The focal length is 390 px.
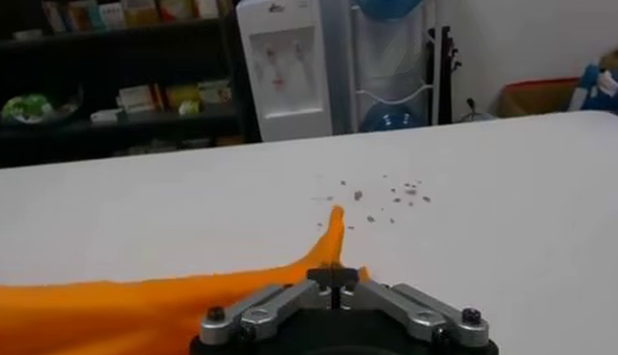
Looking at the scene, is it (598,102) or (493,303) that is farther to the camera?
(598,102)

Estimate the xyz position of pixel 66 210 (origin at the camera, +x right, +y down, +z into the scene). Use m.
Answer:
(-0.288, 0.039, 0.457)

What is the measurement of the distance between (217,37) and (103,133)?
0.76 m

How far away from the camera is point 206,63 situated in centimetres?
181.3

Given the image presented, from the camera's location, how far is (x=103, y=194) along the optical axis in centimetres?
48.0

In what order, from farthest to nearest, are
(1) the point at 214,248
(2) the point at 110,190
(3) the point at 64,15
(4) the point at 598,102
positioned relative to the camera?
(3) the point at 64,15
(4) the point at 598,102
(2) the point at 110,190
(1) the point at 214,248

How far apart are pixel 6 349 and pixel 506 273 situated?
0.36 m

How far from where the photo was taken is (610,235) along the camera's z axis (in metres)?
0.31

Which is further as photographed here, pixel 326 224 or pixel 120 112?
pixel 120 112

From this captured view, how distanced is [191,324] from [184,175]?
270 millimetres

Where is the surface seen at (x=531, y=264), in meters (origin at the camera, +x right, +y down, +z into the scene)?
(0.171, 0.067, 0.293)

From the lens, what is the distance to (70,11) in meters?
1.66

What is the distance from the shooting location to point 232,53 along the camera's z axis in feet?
5.05

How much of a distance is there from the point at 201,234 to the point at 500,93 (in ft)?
6.08

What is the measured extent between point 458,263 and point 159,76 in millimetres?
1840

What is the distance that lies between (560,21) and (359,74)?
2.997ft

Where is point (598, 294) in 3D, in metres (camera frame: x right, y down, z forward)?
(0.200, 0.081, 0.262)

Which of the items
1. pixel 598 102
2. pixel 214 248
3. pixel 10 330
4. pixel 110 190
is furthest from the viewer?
pixel 598 102

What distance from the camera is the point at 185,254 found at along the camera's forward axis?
359mm

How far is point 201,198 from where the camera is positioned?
0.44m

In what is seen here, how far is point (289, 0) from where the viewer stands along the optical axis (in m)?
1.34

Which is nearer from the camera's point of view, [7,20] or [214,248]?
[214,248]

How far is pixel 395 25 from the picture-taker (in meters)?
1.73
